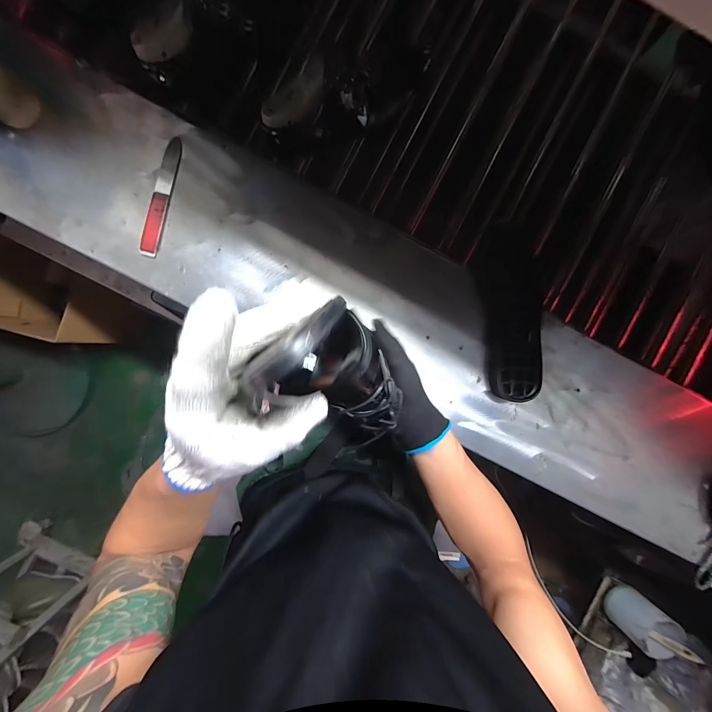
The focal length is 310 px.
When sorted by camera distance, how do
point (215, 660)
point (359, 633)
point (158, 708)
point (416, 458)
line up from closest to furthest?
point (158, 708) < point (215, 660) < point (359, 633) < point (416, 458)

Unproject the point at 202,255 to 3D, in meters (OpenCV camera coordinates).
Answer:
(-0.217, -0.143, 0.438)

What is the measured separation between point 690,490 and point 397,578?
518 millimetres

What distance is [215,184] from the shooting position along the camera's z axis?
433 mm

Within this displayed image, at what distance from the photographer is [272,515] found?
0.412 meters

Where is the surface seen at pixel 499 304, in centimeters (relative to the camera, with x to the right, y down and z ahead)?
(20.9, -7.5, 45.0)

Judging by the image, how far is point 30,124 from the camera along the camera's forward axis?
421mm

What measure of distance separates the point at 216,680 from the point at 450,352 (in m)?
0.406

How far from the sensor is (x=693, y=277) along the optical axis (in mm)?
663

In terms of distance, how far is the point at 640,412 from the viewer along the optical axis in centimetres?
46.6

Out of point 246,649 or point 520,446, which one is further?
point 520,446

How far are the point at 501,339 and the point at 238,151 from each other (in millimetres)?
463

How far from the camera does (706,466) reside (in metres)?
0.478

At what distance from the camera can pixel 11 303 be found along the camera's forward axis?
0.887 meters

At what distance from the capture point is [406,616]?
0.266 metres

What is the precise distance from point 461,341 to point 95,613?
47.5 cm

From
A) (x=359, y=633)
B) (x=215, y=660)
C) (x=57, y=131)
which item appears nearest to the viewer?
(x=215, y=660)

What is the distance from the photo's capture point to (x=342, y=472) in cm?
45.5

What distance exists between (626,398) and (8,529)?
183.7 cm

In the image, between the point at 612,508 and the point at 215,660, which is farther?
the point at 612,508

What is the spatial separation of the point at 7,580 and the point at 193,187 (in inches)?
54.44

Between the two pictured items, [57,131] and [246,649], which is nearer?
[246,649]

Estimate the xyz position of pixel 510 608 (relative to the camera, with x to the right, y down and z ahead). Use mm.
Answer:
(155, 253, 310)
